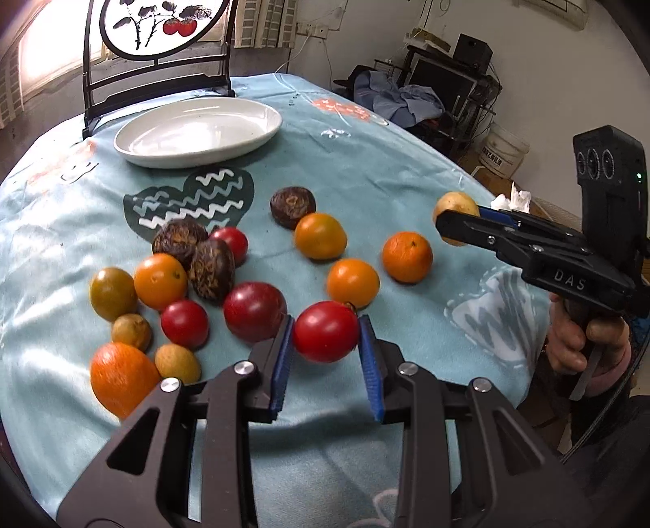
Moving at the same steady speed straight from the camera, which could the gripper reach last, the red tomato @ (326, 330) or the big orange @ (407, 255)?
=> The big orange
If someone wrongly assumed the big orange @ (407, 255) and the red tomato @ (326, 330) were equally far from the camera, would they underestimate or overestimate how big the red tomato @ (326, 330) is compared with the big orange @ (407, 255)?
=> Overestimate
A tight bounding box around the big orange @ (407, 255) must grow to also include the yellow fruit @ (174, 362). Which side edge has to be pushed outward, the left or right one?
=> Left
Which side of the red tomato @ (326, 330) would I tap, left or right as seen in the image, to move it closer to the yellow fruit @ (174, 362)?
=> Right
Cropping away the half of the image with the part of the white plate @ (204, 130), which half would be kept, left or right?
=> Right
